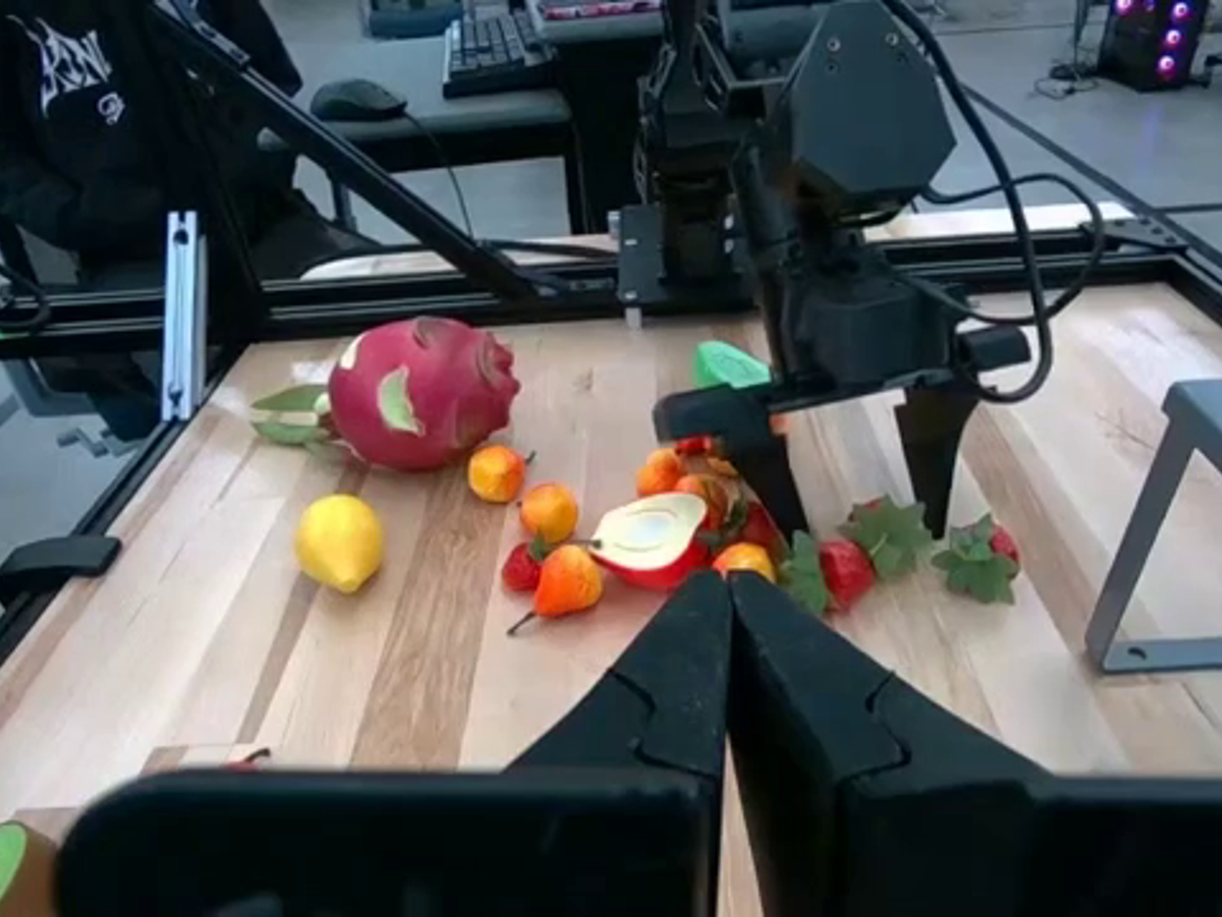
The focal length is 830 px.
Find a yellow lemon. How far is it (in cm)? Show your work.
Location: (337, 538)
Edges: (322, 583), (359, 499)
Apparent size = sqrt((359 - 322)**2 + (583 - 499)**2) = 92 px
Physical size ~ 4.4 cm
Depth = focal length * physical size / apparent size = 830 * 4.4 / 92 = 39.7 cm
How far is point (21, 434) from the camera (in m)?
2.238
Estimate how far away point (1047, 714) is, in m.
0.336
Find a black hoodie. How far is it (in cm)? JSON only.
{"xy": [39, 143], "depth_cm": 105.7}
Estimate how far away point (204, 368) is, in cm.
61.7
